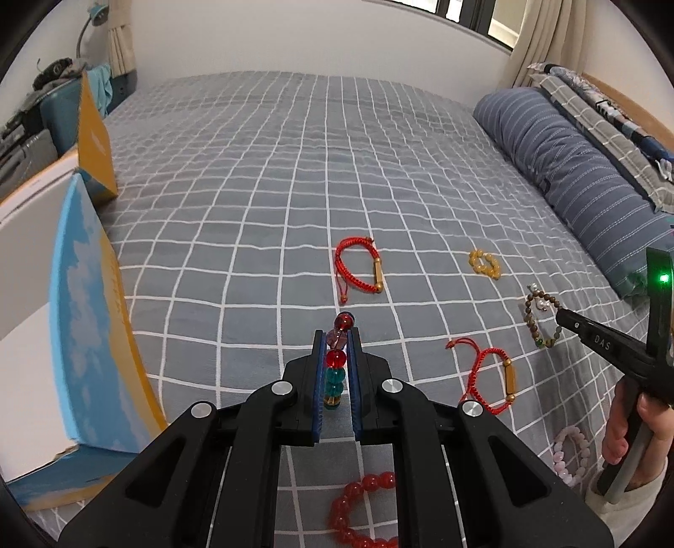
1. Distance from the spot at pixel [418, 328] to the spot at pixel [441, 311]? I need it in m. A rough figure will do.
0.04 m.
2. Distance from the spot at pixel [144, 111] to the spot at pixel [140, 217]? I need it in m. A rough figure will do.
0.70 m.
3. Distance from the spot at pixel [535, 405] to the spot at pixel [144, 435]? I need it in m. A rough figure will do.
0.33 m.
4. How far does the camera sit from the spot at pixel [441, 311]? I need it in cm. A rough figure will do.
24 cm.
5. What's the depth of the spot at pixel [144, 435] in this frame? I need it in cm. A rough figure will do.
10 cm.
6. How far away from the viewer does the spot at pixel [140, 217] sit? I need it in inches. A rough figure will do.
11 in.
